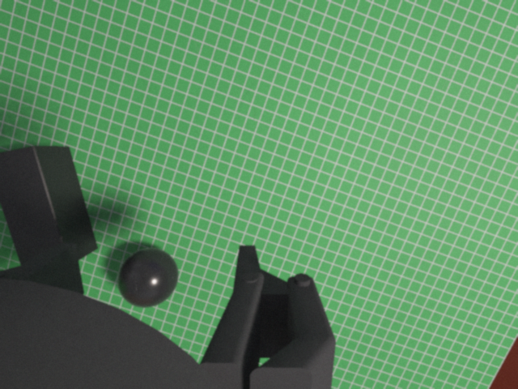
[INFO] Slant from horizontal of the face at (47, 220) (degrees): 0
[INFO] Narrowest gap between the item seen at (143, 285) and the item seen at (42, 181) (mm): 29
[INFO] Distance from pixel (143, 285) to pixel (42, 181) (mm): 95
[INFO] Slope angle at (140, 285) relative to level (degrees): 11
